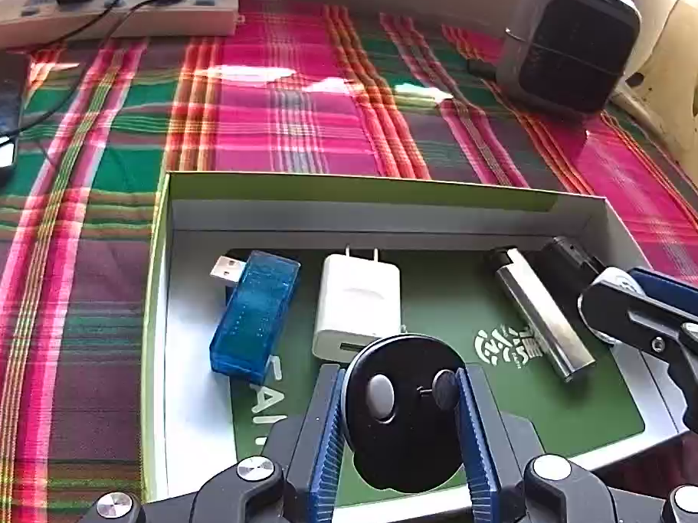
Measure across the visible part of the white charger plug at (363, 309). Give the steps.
True size ≈ 3.3 cm
Edge pixels: (317, 303), (401, 314)
Size in the image = √((401 − 317)² + (314 − 303)²) = 85 px
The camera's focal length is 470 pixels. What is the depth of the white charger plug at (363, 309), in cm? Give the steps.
Depth = focal length × true size / size in the image = 470 × 3.3 / 85 = 18.2 cm
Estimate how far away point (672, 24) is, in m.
0.510
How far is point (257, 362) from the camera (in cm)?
15.9
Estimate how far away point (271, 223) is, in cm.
21.4
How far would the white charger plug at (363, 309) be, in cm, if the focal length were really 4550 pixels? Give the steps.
Depth = focal length × true size / size in the image = 4550 × 3.3 / 85 = 176.6 cm
